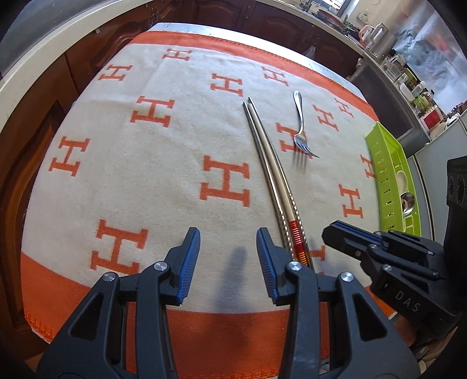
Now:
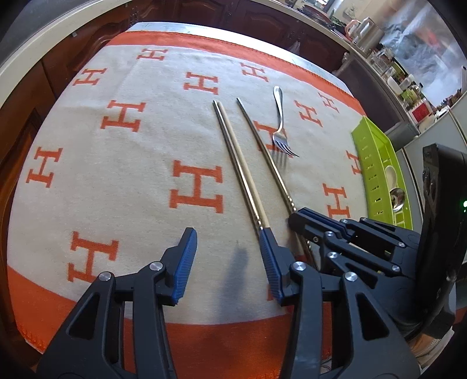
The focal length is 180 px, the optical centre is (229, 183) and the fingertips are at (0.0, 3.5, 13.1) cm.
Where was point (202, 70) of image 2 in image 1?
[226, 72]
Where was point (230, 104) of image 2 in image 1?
[255, 106]
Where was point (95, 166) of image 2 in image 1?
[125, 157]
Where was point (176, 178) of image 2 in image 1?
[206, 172]
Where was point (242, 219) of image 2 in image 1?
[266, 212]
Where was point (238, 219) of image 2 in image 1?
[264, 213]
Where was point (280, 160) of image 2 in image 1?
[301, 160]
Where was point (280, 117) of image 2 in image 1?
[301, 120]
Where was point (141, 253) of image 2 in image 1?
[170, 242]
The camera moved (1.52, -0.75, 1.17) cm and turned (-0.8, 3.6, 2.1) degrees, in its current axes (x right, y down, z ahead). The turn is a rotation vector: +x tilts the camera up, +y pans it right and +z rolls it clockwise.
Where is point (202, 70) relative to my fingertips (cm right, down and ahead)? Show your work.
Match in image 1: (226, 72)
Lens distortion: too large to triangulate
Depth by eye ≈ 24.1 cm
Right of the camera ≈ -4.2 cm
Down from the camera ≈ -17.9 cm
Offset = (right, down, depth) − fingertips = (-4.2, -17.9, 24.1) − (0.0, 3.5, 13.1) = (-4.2, -21.4, 11.0) cm
Would closing now pinch that exact spot? no
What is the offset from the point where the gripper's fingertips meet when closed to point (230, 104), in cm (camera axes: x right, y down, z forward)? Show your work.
Match in image 1: (255, 106)
Lens distortion: too large to triangulate
Depth by eye ≈ 22.3 cm
Right of the camera ≈ 0.2 cm
Down from the camera ≈ -10.5 cm
Offset = (right, down, depth) − fingertips = (0.2, -10.5, 22.3) − (0.0, 3.5, 13.1) = (0.2, -14.0, 9.2) cm
Would closing now pinch that exact spot? no
